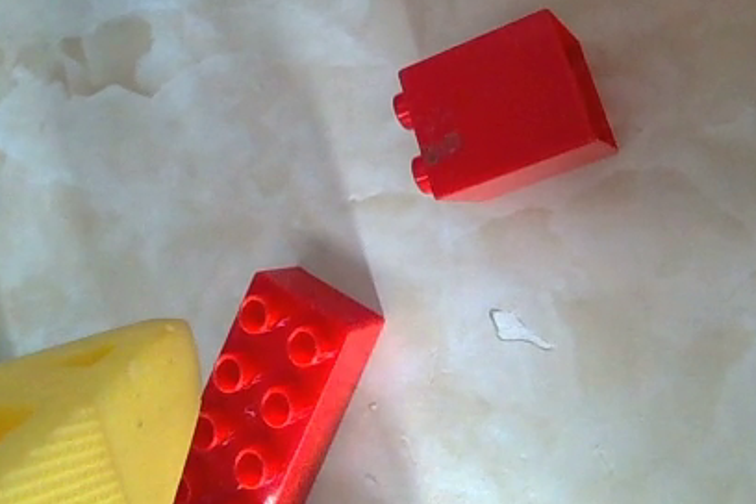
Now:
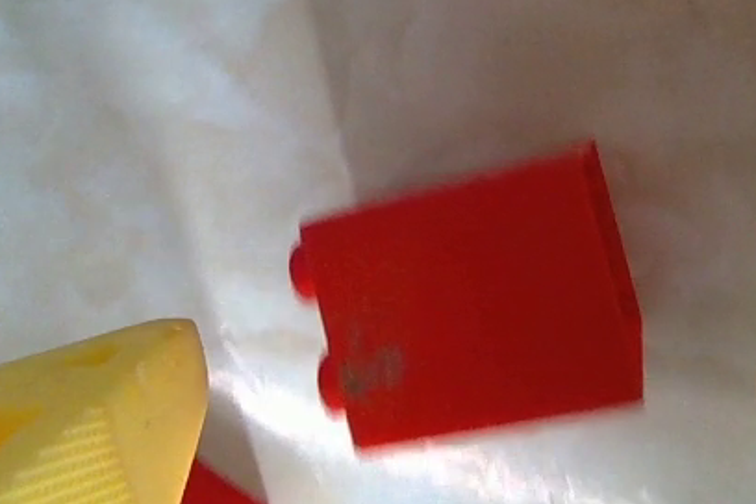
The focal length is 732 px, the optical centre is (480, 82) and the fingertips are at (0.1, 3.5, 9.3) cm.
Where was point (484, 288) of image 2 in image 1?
[502, 89]
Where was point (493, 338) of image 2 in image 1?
[510, 116]
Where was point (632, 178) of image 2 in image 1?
[605, 61]
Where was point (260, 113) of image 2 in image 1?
[372, 56]
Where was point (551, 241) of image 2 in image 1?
[539, 57]
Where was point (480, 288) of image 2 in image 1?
[500, 89]
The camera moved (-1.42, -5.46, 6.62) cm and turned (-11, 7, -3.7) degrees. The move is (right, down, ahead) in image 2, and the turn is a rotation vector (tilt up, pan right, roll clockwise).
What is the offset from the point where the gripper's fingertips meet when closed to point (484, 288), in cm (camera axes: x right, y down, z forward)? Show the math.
Same point in image 1: (502, 89)
Lens distortion: small
Without the rotation = (502, 89) rotated by (11, -7, 3.7) degrees = (416, -55)
Disparity in y = -55 - 288 = -343 px
Pixels from centre = -55 - 82 = -137 px
Depth = (focal length * move down - pixels from centre * move ahead) / disparity = (732 * (-5.46) - (-137) * 6.62) / (-343) = (-3996.72 - (-906.94)) / (-343) = -3089.78 / (-343) = 9.0 cm
Right of the camera = (x - centre x) * depth / focal length = (484 - 480) * 9.0 / 732 = 0.0 cm
Down from the camera = (y - centre y) * depth / focal length = (288 - 82) * 9.0 / 732 = 2.5 cm
Offset = (right, down, depth) - fingertips = (0.0, 2.5, 9.0) - (0.1, 3.5, 9.3) = (-0.1, -1.0, -0.3) cm
Would closing now pinch that exact spot? maybe
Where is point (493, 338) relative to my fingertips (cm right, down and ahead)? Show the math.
Same point in image 1: (510, 116)
Lens distortion: small
Without the rotation = (510, 116) rotated by (11, -7, 3.7) degrees = (422, -27)
Disparity in y = -27 - 338 = -365 px
Pixels from centre = -27 - 82 = -109 px
Depth = (focal length * move down - pixels from centre * move ahead) / disparity = (732 * (-5.46) - (-109) * 6.62) / (-365) = (-3996.72 - (-721.58)) / (-365) = -3275.14 / (-365) = 9.0 cm
Right of the camera = (x - centre x) * depth / focal length = (493 - 480) * 9.0 / 732 = 0.2 cm
Down from the camera = (y - centre y) * depth / focal length = (338 - 82) * 9.0 / 732 = 3.1 cm
Offset = (right, down, depth) - fingertips = (0.2, 3.1, 9.0) - (0.1, 3.5, 9.3) = (0.1, -0.4, -0.3) cm
Would closing now pinch that exact spot? yes
